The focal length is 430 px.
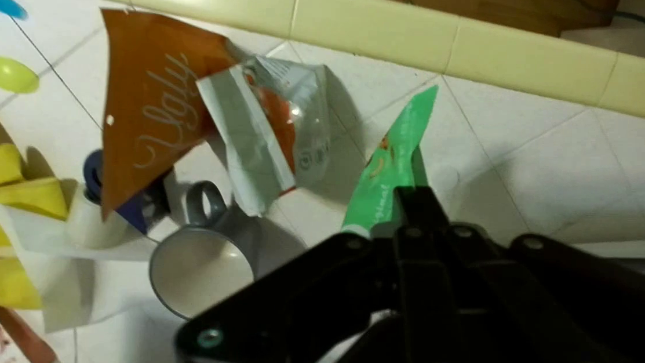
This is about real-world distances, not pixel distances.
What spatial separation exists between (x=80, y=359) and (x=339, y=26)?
1.704 feet

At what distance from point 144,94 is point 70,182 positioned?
0.750 ft

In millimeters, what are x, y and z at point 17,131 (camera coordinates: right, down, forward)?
(-323, -53, 459)

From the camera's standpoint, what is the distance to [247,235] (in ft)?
1.376

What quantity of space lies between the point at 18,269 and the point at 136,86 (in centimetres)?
30.8

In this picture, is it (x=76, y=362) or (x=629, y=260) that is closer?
(x=629, y=260)

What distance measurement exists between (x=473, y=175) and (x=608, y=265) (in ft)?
1.147

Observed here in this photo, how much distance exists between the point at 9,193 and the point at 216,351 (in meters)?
0.461

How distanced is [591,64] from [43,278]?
0.585 metres

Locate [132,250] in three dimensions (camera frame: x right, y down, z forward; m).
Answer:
(-0.205, 0.075, 0.469)

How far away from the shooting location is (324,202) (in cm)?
46.8

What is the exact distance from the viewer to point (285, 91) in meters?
0.342

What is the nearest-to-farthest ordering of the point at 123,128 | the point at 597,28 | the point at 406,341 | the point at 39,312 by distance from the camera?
1. the point at 406,341
2. the point at 123,128
3. the point at 39,312
4. the point at 597,28

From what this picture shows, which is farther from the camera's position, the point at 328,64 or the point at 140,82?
the point at 328,64

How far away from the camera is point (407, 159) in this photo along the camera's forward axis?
174mm

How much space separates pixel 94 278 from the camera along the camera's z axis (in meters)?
0.501

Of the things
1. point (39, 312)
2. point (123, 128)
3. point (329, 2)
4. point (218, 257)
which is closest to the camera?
point (123, 128)

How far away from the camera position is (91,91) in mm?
440

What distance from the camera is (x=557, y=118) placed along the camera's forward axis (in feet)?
1.385

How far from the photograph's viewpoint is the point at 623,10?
116.6 centimetres

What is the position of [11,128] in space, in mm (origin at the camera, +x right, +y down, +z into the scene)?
(-329, -56, 459)

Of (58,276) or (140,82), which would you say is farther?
(58,276)

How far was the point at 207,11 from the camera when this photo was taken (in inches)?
15.95
